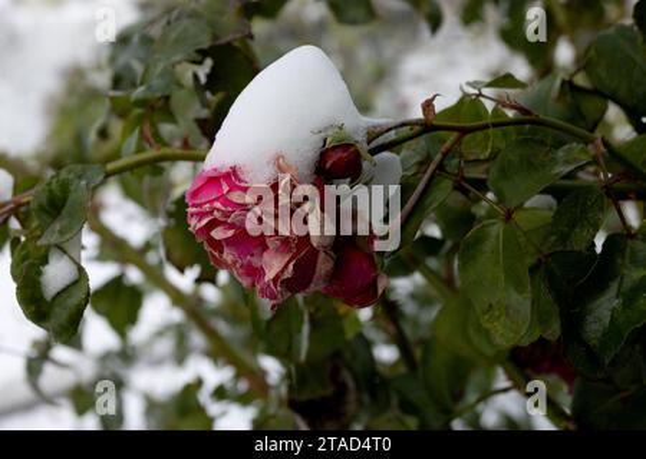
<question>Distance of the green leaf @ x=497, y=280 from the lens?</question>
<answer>494 mm.</answer>
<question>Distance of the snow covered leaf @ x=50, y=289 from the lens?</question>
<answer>530 mm.</answer>
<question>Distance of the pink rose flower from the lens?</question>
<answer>463 mm.</answer>
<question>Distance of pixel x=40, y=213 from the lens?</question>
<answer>544 mm.</answer>
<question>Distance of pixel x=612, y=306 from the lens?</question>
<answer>488 mm.</answer>
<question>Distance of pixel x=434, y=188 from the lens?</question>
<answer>497 mm.</answer>
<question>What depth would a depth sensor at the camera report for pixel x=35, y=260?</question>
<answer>541 mm.</answer>
